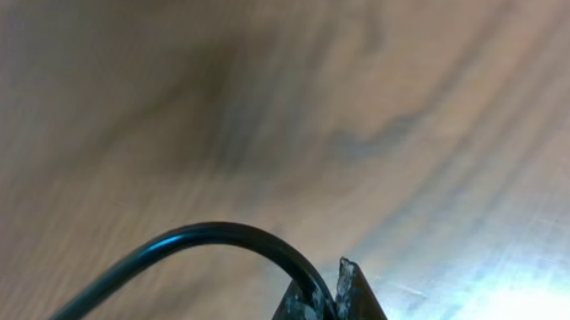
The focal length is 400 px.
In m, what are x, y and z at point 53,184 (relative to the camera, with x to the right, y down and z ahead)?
(-0.120, 0.013, 0.217)

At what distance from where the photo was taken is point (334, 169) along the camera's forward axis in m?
0.192

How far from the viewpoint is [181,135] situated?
0.674 feet

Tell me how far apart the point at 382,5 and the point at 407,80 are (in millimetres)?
39

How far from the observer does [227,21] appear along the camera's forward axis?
0.203m

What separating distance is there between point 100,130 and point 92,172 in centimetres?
2.2

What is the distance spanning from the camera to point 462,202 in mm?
181

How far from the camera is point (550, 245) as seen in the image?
0.571ft

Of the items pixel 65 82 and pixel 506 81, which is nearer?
pixel 506 81

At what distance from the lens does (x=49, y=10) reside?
0.219 m

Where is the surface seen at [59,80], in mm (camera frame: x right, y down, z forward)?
(-117, -42, 217)

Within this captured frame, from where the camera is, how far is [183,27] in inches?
8.14

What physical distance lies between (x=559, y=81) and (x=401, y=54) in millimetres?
75

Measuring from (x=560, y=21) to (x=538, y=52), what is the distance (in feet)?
0.058

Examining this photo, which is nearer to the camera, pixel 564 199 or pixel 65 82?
pixel 564 199

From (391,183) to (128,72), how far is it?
0.144 m

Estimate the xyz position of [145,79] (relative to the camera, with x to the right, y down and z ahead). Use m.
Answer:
(-0.070, -0.041, 0.209)

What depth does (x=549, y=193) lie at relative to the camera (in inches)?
6.88

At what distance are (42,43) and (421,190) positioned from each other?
209mm

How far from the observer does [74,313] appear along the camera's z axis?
213 millimetres
